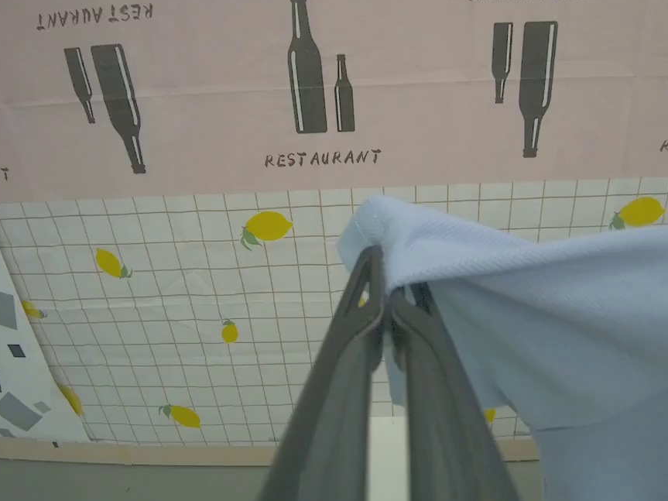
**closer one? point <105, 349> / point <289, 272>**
Point <289, 272>

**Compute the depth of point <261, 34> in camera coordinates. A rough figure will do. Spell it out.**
Forty-seven centimetres

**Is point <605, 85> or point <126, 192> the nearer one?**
Point <605, 85>

